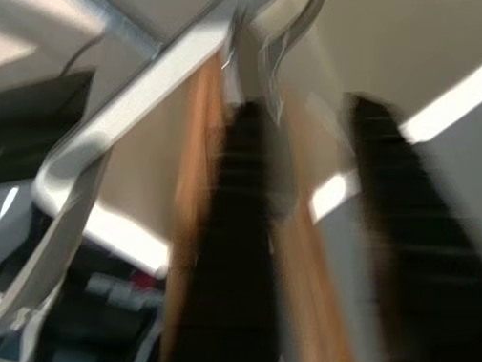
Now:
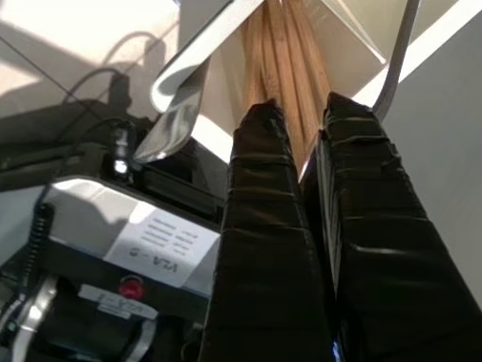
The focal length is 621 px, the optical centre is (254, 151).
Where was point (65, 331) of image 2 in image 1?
[76, 317]
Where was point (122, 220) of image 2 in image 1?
hidden
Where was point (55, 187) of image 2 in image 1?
hidden
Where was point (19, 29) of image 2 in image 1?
out of view
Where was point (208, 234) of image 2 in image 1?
hidden
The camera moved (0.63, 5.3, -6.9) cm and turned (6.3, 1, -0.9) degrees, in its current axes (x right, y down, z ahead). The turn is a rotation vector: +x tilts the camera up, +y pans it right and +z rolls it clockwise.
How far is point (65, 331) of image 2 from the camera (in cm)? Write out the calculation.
Match in image 1: (76, 317)
Lens distortion: small
Without the rotation = (76, 317) rotated by (-6.3, -1, 0.9) degrees = (54, 391)
Shift in y = 391 - 331 = 60 px
Pixels from centre = 391 - 151 = 240 px
Depth = (focal length * move down - pixels from centre * move ahead) / shift = (621 * 5.3 - 240 * (-6.9)) / 60 = (3291.3 - (-1656)) / 60 = 4947.3 / 60 = 82.5 cm
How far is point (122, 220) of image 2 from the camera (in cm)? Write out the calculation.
Match in image 1: hidden, so can't triangulate
Depth by eye ≈ 70.0 cm
